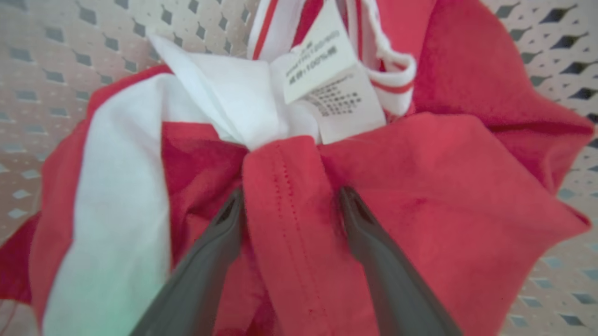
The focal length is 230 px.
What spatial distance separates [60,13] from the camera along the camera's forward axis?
7.0 cm

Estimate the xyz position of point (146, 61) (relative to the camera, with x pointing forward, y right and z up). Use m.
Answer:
(0.108, -0.074, 0.050)

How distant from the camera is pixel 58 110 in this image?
99mm

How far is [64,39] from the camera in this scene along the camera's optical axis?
78 mm

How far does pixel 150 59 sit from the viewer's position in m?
0.109

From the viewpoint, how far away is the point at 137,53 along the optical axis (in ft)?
0.334

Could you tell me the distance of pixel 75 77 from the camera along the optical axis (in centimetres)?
9.3

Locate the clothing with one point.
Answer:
(444, 187)

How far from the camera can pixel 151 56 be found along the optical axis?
107 mm

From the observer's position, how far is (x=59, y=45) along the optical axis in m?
0.078
